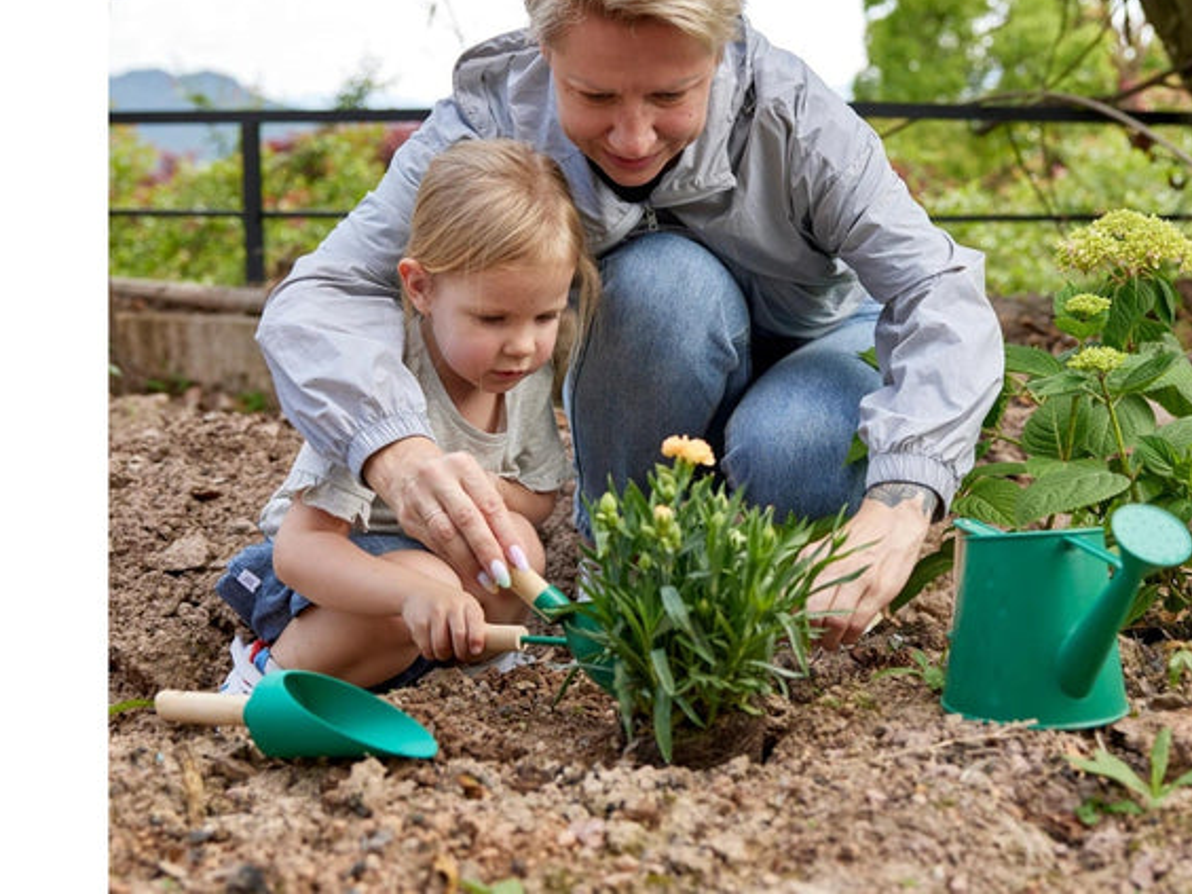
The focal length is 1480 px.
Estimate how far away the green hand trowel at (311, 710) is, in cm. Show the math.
Edges: (157, 716), (412, 716)
Physical size: about 26.0 cm
Size in pixels = 412 - 157 = 255 px
Distance = focal length * physical size / size in pixels = 1480 * 26.0 / 255 = 150.9 cm
